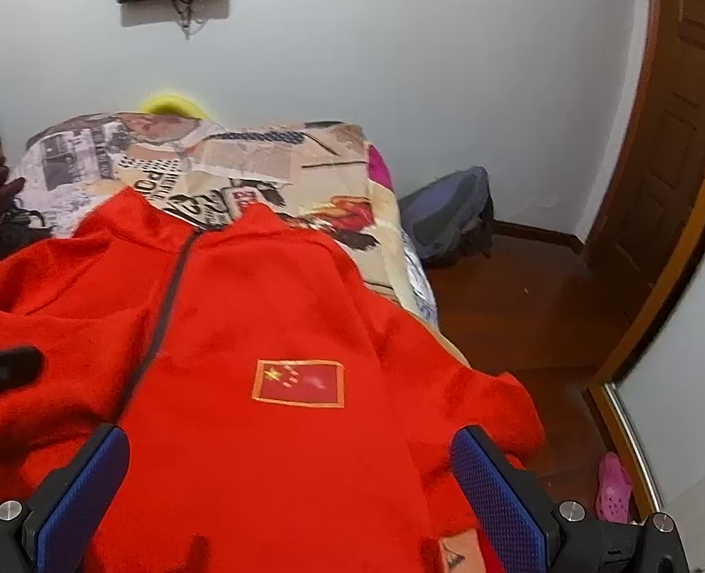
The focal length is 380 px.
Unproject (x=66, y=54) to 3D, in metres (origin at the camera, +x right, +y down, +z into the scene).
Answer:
(-1.039, -0.965, 0.970)

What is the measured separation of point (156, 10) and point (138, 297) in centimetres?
134.4

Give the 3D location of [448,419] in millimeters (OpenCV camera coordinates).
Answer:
(73, 94, 261)

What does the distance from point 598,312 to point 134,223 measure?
5.870 ft

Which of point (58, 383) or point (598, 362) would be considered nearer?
point (58, 383)

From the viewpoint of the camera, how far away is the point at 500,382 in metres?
0.289

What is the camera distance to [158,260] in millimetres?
319

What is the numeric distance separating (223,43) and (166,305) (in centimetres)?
129.1

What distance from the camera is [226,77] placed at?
1.228 meters

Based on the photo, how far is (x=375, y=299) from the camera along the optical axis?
0.327 meters

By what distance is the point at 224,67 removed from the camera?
3.938 ft

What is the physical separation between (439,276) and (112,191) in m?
1.174

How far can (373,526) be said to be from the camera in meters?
0.163

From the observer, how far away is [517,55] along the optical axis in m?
1.311

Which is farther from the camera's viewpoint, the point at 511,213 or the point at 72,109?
the point at 511,213

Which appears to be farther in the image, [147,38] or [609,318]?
[609,318]

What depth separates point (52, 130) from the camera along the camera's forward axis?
1.838 ft
